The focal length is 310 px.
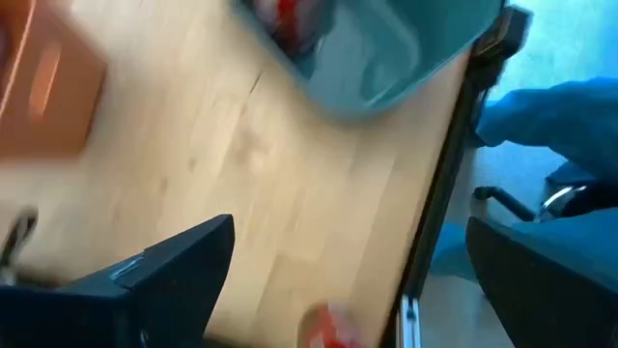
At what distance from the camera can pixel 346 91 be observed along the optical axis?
1.214ft

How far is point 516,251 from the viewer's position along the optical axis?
8.0 cm

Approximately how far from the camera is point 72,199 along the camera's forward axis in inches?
13.80

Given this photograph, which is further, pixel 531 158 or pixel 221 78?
pixel 531 158

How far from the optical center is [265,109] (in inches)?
14.51

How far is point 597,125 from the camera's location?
0.705m

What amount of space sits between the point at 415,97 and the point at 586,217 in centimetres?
53.3

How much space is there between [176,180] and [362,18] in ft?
0.962

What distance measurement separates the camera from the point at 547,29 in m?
1.315

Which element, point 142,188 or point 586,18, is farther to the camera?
point 586,18

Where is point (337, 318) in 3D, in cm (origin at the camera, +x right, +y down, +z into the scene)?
(2.7, 14.6, 32.1)

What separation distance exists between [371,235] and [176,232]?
8.77 inches

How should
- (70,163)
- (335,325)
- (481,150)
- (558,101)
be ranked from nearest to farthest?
(335,325)
(70,163)
(558,101)
(481,150)

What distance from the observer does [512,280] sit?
3.22 inches

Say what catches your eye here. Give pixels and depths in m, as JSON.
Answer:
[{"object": "blue-grey bin", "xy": [387, 58], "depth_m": 0.375}, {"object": "orange bin", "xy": [48, 92], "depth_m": 0.279}]

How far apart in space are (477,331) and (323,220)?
107.3 centimetres

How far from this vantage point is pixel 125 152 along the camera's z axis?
1.173 feet

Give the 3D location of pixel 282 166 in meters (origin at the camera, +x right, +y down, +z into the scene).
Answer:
(-0.034, -0.012, 0.364)
